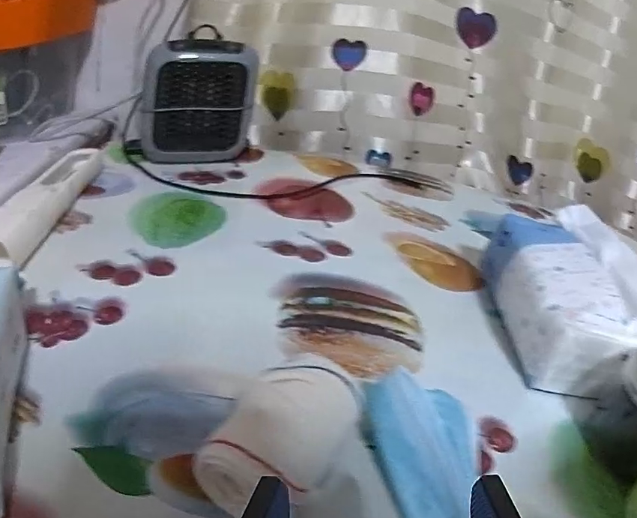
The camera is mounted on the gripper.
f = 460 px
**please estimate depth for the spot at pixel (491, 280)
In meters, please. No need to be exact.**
0.34 m

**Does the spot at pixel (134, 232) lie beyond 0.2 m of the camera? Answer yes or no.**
yes

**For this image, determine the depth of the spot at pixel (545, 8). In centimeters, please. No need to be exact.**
53 cm

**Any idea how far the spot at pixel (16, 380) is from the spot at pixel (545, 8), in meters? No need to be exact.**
0.71 m

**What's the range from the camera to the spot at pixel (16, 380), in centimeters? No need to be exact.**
21 cm

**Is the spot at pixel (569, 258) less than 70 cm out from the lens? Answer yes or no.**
yes

